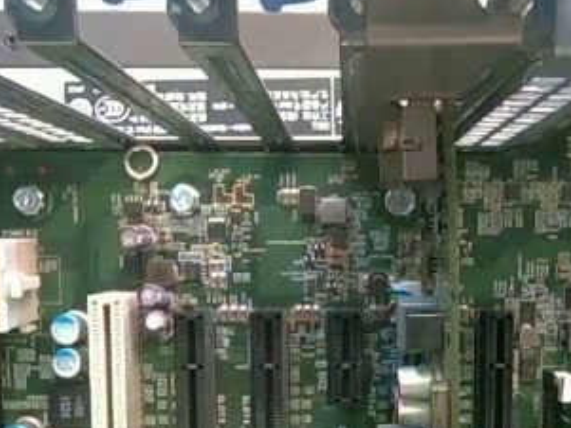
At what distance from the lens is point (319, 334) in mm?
204

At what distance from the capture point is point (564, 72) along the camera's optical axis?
0.106 m

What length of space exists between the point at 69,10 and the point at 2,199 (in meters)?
0.124

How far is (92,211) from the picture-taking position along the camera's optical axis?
211mm

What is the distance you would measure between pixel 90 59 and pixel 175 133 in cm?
7.6

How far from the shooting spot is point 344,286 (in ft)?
0.671

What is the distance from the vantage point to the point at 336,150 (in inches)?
8.11

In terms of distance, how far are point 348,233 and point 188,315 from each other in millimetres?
48

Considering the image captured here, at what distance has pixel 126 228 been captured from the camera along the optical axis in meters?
0.201

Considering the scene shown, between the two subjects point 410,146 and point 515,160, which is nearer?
point 410,146

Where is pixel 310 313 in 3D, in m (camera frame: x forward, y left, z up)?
(0.205, -0.007, -0.027)

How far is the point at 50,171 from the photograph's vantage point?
0.212 m

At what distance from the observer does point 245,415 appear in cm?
20.5

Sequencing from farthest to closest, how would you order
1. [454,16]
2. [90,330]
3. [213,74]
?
[90,330] → [213,74] → [454,16]

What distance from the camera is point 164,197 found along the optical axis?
209 millimetres

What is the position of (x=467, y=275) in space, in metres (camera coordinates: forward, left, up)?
(0.202, -0.050, -0.017)

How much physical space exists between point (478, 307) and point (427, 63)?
0.113 m

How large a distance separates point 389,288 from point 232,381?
0.050 meters

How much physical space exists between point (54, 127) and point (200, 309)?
2.35 inches

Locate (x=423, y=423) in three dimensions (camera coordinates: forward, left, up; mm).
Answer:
(143, -27, -42)

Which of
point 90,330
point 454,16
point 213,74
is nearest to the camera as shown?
point 454,16

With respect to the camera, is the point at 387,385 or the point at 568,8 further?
the point at 387,385

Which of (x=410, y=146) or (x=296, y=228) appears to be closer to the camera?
(x=410, y=146)
